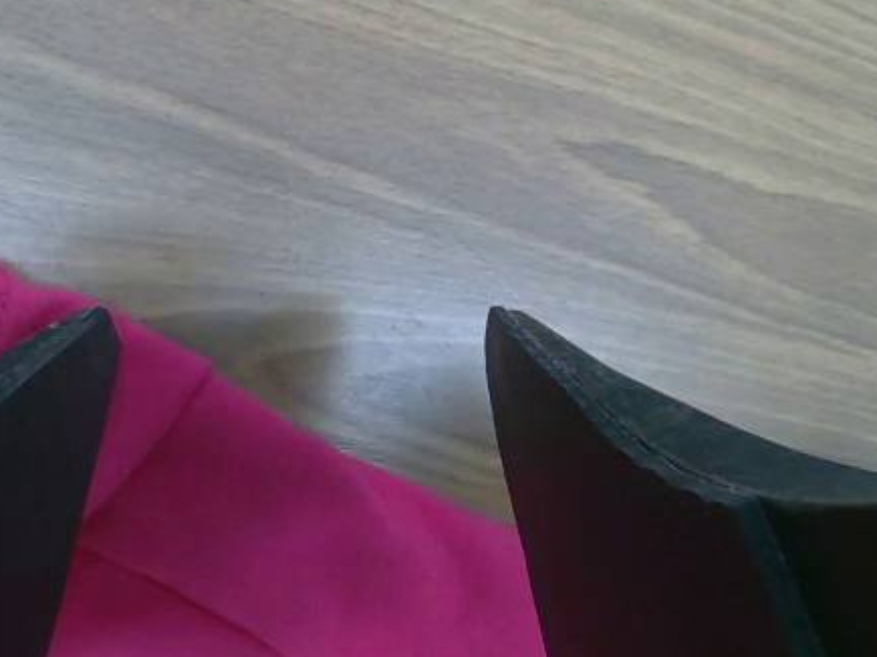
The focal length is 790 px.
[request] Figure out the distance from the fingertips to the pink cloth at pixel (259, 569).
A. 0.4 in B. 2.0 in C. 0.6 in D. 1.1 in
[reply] B
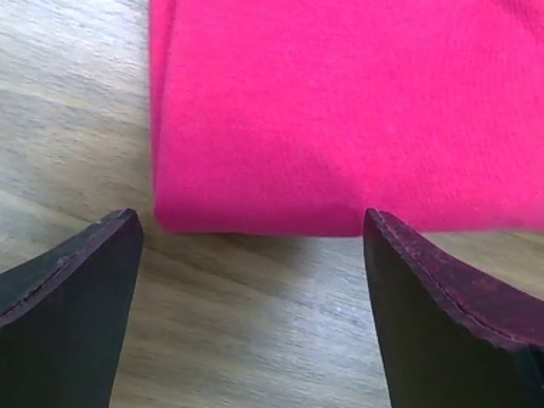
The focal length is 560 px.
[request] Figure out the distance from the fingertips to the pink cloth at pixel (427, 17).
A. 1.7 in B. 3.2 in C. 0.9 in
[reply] B
